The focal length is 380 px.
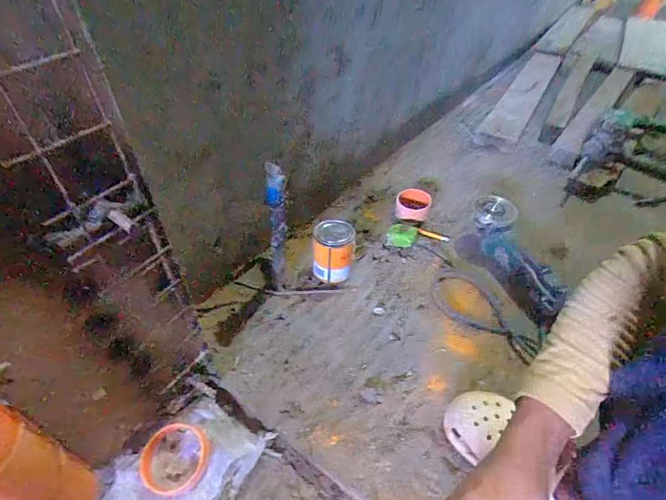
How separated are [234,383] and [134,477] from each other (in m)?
0.177

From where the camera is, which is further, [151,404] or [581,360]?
[151,404]

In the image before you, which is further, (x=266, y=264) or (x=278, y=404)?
(x=266, y=264)

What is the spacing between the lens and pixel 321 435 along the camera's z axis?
587mm

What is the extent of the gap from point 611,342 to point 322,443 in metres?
0.415

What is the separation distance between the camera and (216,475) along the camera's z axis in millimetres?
545

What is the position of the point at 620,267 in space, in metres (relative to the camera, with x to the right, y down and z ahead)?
(0.279, 0.017, 0.368)

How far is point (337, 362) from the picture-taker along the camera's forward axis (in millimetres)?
671

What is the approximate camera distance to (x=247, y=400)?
1.996 feet

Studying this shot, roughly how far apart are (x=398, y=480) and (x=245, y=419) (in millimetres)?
243

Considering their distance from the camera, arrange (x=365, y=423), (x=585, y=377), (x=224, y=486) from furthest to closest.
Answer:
(x=365, y=423) → (x=224, y=486) → (x=585, y=377)

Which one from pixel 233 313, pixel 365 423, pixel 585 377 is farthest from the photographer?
pixel 233 313

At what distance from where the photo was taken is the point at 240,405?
23.69 inches

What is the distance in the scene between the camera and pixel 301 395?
0.627 meters

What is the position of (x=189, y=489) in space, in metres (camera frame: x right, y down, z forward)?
(-0.201, 0.335, 0.531)

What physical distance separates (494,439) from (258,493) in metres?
0.341

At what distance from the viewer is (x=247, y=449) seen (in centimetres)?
56.5

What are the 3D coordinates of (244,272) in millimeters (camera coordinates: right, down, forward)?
(-174, 45, 743)

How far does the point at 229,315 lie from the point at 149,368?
0.628ft

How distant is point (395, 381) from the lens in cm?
64.0

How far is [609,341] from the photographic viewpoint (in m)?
0.347

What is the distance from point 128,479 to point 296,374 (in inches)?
10.78

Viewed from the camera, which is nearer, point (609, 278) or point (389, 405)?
point (609, 278)
